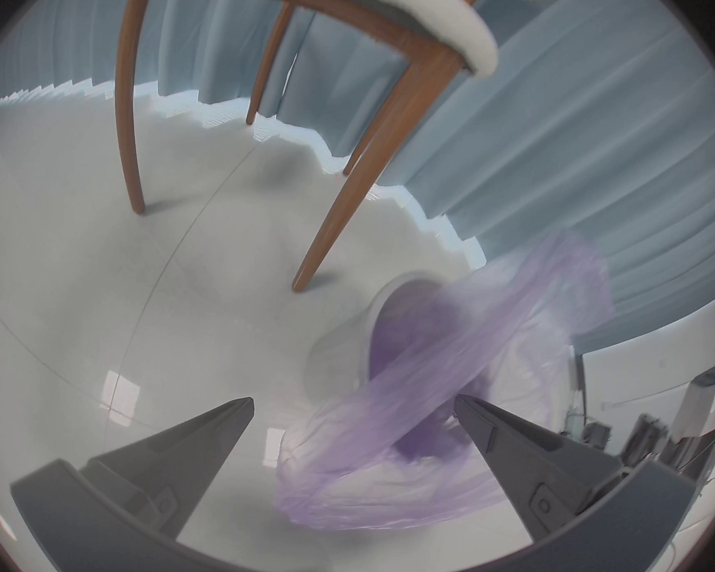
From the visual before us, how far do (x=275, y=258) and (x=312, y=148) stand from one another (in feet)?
1.409

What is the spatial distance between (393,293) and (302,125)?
649 millimetres

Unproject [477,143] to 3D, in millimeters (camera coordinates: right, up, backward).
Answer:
(340, 402, -493)

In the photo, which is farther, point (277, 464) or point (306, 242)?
point (306, 242)

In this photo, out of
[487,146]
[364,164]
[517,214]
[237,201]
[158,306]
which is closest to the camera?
[364,164]

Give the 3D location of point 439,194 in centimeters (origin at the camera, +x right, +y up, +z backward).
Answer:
(26.7, 30.0, -64.6)

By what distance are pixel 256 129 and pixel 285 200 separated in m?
0.303

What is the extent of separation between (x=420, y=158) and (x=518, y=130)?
29.4 centimetres

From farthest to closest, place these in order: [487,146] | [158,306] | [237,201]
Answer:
1. [487,146]
2. [237,201]
3. [158,306]

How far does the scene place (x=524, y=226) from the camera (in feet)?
2.255

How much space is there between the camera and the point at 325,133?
57.7 cm

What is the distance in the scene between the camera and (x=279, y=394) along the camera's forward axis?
331mm

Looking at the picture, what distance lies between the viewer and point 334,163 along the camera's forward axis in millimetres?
624

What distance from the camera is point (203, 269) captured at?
0.338 meters

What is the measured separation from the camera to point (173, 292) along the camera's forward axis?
0.297 metres

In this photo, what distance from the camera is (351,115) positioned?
0.482m

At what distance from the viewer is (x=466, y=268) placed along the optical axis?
31.53 inches

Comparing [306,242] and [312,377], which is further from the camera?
[306,242]

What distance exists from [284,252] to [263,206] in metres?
0.127

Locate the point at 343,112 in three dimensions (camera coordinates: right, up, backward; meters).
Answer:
(-0.035, 0.480, -0.495)

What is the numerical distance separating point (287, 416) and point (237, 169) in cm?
56.1

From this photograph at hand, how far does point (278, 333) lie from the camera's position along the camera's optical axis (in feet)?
1.218

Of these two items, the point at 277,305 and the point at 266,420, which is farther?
the point at 277,305
